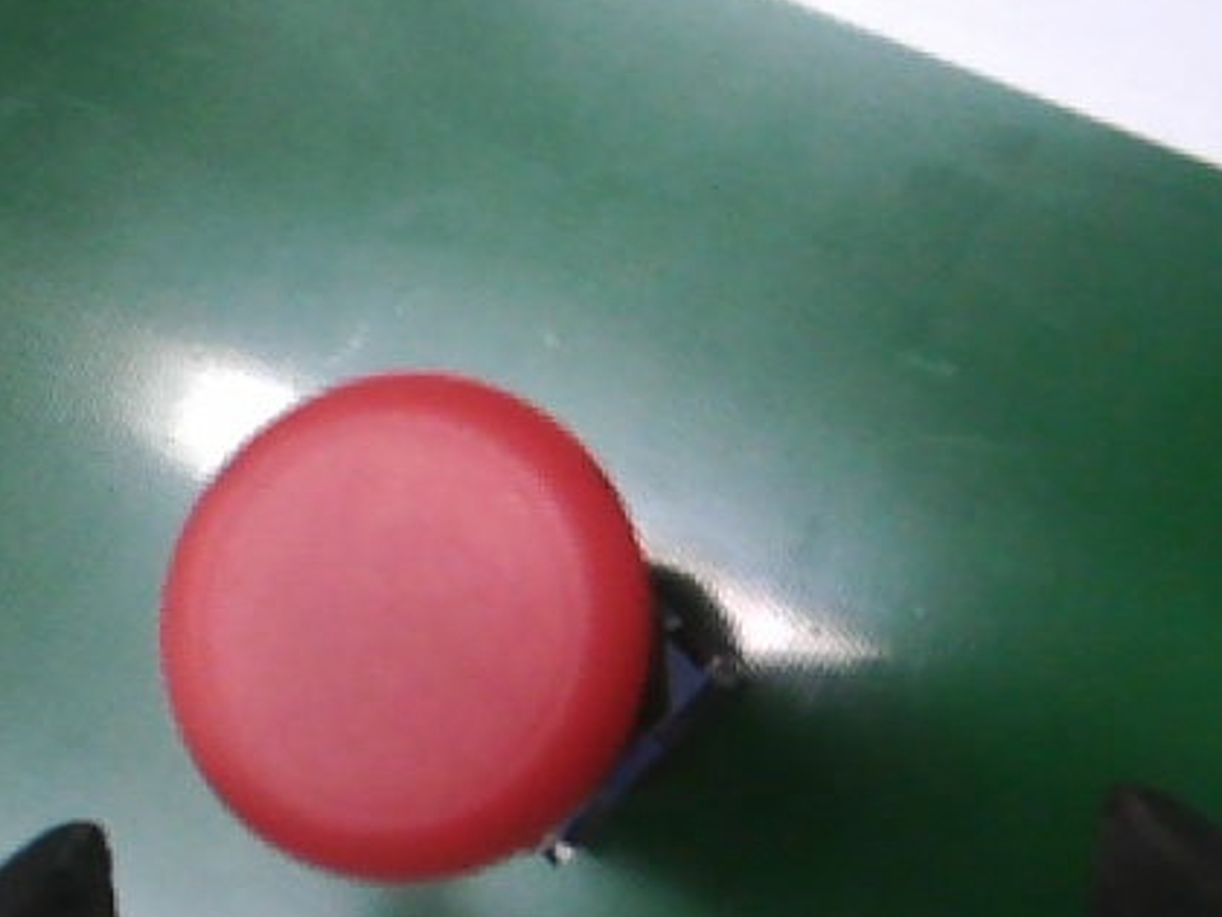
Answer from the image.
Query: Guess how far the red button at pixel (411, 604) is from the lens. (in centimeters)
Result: 8.7 cm
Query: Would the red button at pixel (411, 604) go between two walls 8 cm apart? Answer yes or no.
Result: yes
